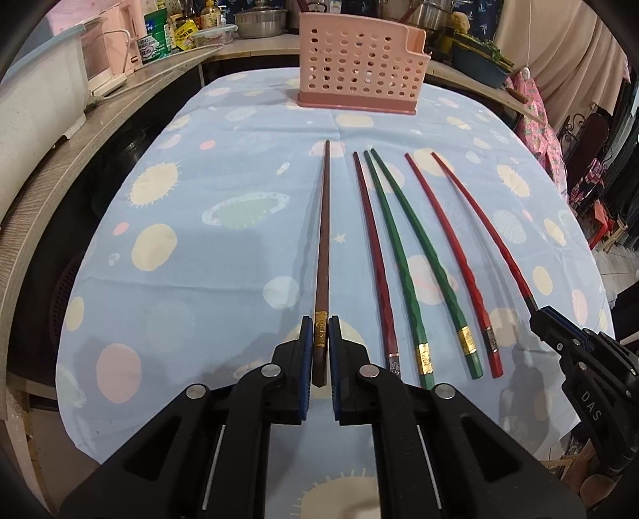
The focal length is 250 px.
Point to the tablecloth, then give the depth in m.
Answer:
[199, 247], 0.174 m

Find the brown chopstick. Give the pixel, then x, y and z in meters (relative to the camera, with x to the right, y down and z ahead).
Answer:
(323, 255), at (0.002, -0.002, 0.168)

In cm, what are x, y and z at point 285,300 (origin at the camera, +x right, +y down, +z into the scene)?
(-2.3, 2.7, 15.8)

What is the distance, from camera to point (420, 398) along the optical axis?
0.066 metres

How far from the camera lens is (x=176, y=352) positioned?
0.436 feet

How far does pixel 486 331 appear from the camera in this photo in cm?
14.7

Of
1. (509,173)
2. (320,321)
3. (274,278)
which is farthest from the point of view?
(509,173)

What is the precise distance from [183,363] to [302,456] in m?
0.093

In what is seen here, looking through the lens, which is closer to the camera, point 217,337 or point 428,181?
point 217,337

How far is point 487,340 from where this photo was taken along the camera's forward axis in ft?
0.474

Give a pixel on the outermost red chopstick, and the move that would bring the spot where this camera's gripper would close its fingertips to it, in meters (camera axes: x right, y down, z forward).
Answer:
[489, 228], offset (0.167, -0.065, 0.069)

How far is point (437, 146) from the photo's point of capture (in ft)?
0.879

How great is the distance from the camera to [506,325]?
0.152 meters

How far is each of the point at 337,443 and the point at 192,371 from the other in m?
0.099

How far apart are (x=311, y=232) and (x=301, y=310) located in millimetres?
62

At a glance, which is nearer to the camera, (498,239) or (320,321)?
(320,321)

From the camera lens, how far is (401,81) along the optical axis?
0.886ft

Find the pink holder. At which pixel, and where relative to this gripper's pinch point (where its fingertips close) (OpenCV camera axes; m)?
[360, 67], offset (0.054, -0.290, 0.121)

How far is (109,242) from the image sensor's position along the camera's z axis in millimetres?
172

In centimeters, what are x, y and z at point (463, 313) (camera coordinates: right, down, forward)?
(10.7, 4.1, 15.7)

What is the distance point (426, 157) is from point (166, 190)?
0.942 feet
